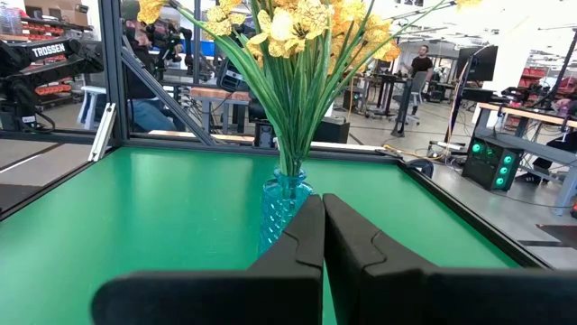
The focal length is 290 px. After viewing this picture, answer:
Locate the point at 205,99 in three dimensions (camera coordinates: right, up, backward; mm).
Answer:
(-583, 430, -2084)

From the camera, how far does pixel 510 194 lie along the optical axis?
278.5cm

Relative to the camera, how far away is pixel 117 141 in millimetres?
730

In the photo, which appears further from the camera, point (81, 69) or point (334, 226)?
point (81, 69)

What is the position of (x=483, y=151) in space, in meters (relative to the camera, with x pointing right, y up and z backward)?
(2.028, 0.090, -2.979)

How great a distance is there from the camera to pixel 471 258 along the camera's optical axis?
42.1 centimetres

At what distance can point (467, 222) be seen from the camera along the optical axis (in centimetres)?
52.3

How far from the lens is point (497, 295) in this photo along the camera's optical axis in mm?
34

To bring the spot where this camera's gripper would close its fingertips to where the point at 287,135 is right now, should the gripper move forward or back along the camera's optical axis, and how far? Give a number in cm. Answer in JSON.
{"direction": "forward", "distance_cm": 13.7}

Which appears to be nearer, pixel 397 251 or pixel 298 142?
pixel 397 251

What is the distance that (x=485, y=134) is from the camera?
3.135 metres

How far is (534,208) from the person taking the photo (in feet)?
8.250

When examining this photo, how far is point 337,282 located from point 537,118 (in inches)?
102.90

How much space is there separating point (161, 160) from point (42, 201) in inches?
9.41

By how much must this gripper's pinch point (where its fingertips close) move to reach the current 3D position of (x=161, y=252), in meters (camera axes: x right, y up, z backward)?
(-0.168, -0.098, -0.256)

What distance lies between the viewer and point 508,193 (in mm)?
2805

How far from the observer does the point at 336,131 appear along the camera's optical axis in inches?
109.00

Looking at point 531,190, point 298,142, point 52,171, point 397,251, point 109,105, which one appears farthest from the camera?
point 531,190

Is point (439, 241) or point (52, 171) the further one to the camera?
point (52, 171)

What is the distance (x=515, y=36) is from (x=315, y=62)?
145.91 inches

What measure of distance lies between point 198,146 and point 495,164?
120.57 inches

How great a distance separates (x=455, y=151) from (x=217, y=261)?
398.2 centimetres

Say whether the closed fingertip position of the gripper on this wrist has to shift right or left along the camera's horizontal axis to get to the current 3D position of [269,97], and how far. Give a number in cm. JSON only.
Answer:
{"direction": "left", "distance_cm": 2.4}

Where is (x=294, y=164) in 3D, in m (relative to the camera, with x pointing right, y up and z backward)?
(0.007, -0.004, -0.263)

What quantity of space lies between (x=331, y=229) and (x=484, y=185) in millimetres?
3485

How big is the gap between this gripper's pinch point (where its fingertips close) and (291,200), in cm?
16.7

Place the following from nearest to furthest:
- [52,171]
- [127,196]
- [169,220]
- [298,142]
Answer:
[298,142]
[169,220]
[127,196]
[52,171]
